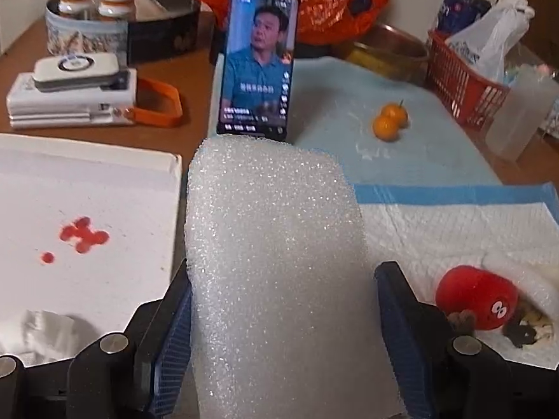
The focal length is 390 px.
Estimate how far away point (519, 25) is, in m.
0.553
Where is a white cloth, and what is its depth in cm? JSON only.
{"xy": [40, 337], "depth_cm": 17.6}
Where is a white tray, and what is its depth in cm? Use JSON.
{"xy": [1, 196], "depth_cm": 28.2}
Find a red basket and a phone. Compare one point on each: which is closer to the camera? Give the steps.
Red basket: at (471, 98), depth ≈ 57.5 cm
Phone: at (255, 89), depth ≈ 39.6 cm
Compare the depths: 39.6 < 57.5
Answer: phone
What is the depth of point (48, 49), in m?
0.503
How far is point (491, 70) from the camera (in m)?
0.561
